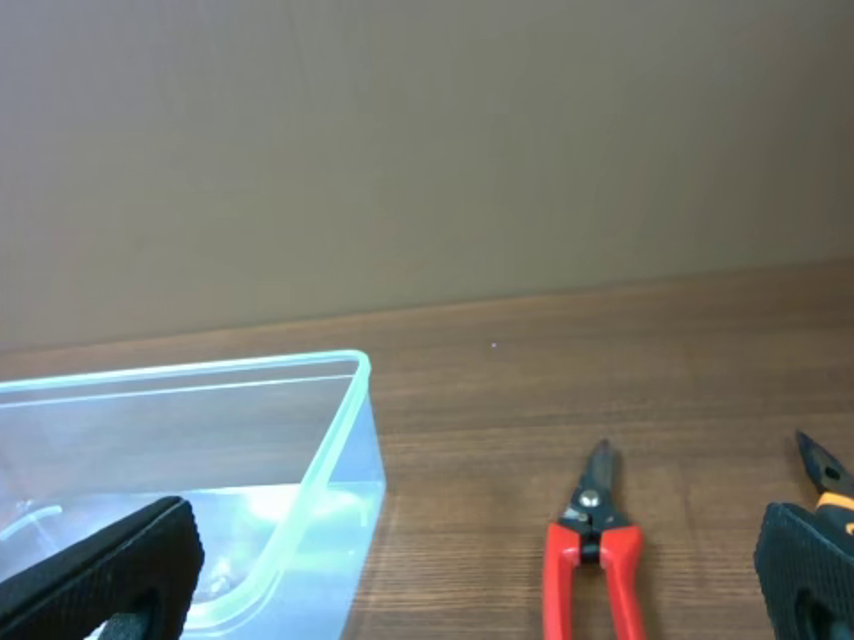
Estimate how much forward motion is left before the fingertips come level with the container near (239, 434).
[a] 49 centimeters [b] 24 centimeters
[b] 24 centimeters
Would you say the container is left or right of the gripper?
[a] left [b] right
[a] left
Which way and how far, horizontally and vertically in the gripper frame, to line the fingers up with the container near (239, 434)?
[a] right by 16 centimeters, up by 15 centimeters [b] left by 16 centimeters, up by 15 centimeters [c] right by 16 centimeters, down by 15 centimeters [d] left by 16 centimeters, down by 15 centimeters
[d] left by 16 centimeters, down by 15 centimeters
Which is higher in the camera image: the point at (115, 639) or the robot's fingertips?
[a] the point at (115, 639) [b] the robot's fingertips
[b] the robot's fingertips
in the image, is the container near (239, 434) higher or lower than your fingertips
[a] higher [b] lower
[a] higher
